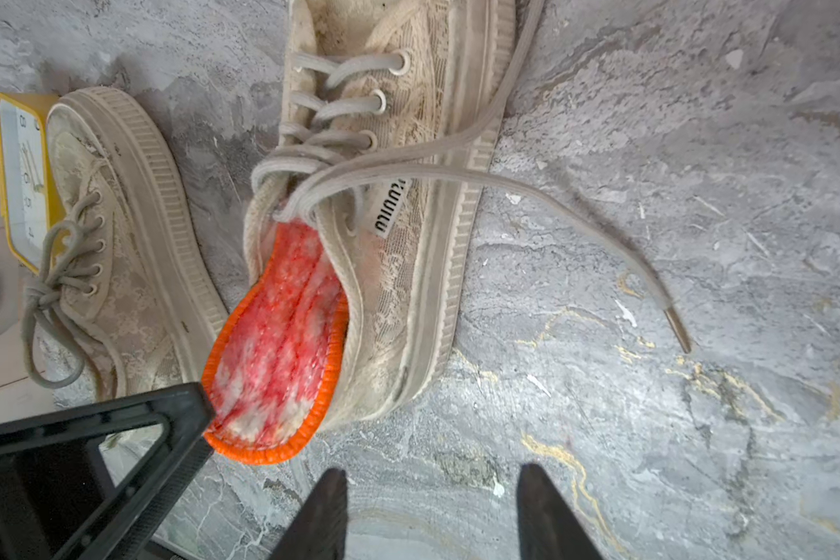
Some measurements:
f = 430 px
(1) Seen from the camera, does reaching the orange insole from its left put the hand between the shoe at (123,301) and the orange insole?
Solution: Yes.
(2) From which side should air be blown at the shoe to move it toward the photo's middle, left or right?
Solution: Left.
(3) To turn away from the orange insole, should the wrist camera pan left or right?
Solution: Right.
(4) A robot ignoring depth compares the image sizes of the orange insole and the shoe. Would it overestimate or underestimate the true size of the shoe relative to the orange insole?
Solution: Underestimate.
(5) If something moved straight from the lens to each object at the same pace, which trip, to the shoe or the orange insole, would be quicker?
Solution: The orange insole.
